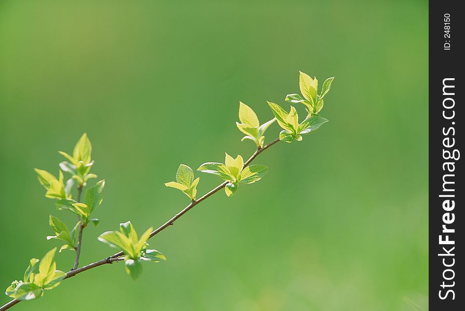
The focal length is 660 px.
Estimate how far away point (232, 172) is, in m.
0.396
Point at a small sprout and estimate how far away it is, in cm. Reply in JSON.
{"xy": [234, 172], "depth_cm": 39.6}
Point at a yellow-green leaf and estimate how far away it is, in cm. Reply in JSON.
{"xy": [308, 86], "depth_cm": 40.8}
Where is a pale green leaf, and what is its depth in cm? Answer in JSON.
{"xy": [216, 170], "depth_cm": 39.7}
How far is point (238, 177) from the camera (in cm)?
39.8
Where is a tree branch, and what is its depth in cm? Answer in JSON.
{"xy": [80, 230], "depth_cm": 39.0}
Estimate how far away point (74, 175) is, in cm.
41.7
